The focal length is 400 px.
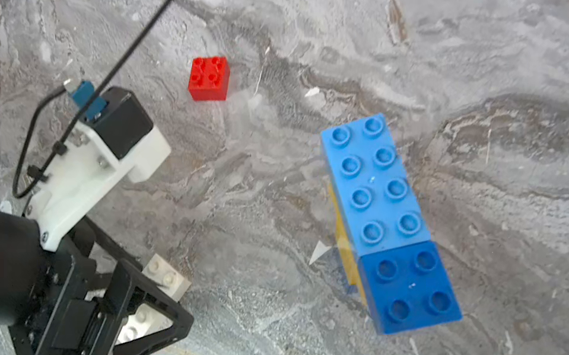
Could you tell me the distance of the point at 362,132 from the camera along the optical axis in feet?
0.692

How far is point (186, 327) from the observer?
240 millimetres

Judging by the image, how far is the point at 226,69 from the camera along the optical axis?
0.367m

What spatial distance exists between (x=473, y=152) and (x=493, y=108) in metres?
0.039

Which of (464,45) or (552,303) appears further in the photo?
(464,45)

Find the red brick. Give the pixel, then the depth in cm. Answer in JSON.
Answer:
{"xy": [208, 79], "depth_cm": 35.6}

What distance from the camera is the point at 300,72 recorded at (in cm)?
37.6

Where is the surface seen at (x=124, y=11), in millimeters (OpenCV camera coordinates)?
(-183, -177, 434)

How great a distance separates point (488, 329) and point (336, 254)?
10.4cm

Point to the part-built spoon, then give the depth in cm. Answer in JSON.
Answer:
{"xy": [387, 217], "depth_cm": 19.6}

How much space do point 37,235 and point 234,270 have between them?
0.157m

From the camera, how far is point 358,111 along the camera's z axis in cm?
35.5

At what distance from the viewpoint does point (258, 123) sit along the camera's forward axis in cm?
36.1

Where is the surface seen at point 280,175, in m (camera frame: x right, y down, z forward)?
(-0.007, -0.002, 0.340)

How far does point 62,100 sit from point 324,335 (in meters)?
0.342

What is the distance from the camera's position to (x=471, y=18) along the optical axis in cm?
37.7

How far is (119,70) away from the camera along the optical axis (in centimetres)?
36.7

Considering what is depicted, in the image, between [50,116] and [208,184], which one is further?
[50,116]

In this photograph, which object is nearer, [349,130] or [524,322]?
[349,130]
